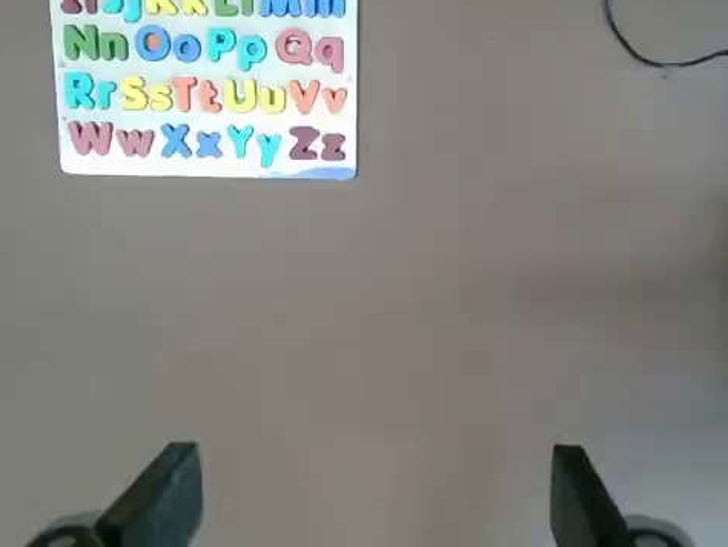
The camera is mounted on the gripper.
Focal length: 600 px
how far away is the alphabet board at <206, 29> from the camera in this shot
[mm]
585
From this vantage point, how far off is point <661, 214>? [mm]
580
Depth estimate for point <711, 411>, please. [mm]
617
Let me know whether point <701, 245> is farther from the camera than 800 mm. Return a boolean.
false
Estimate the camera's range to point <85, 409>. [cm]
68.4
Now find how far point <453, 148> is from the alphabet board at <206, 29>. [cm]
26.7
